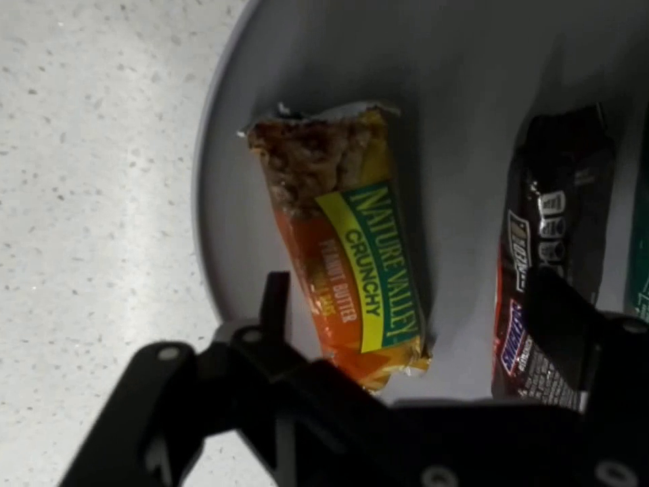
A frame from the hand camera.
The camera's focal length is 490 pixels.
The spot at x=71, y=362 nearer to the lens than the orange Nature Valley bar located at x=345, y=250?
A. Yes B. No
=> B. No
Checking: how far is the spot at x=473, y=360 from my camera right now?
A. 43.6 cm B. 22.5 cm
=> B. 22.5 cm
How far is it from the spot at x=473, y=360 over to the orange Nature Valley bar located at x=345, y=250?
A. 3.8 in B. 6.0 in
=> A. 3.8 in
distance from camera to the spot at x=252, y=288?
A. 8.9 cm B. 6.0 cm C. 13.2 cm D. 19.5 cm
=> D. 19.5 cm
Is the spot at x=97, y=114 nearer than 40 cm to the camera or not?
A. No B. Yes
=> B. Yes
